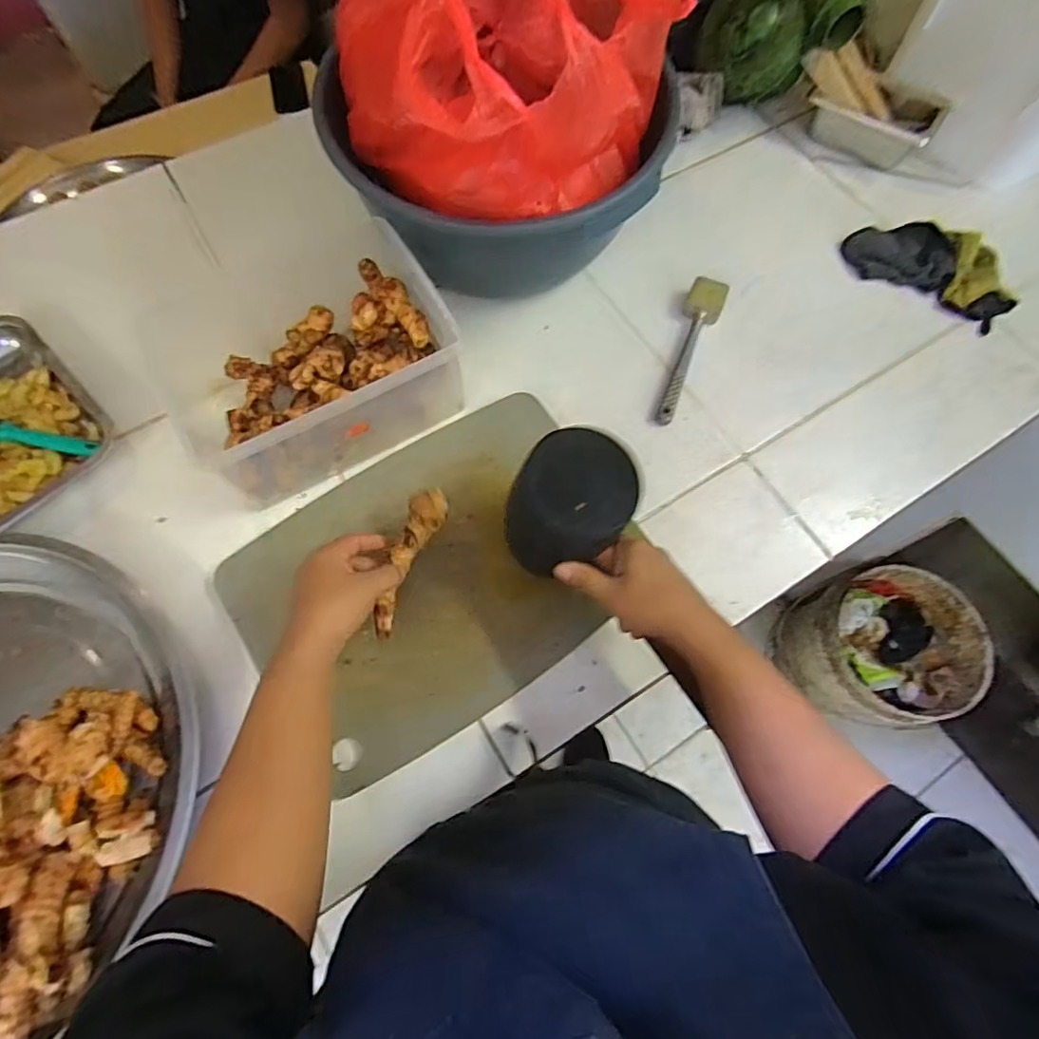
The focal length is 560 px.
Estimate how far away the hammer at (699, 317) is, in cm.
66.1
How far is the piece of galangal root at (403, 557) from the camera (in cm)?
52.0
